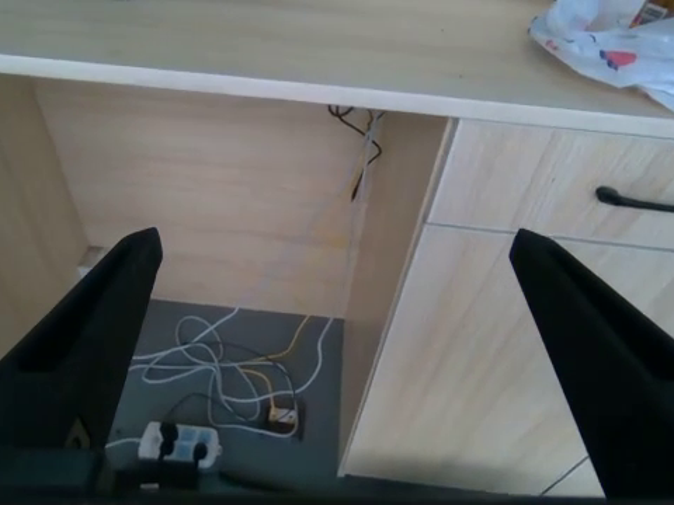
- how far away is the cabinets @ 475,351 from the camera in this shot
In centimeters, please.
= 70.2
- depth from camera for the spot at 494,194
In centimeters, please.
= 50.8
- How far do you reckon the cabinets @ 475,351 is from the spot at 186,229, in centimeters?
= 79.0
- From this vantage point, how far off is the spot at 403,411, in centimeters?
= 83.6
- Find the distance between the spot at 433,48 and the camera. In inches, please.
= 20.6
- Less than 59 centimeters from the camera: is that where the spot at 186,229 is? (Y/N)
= N
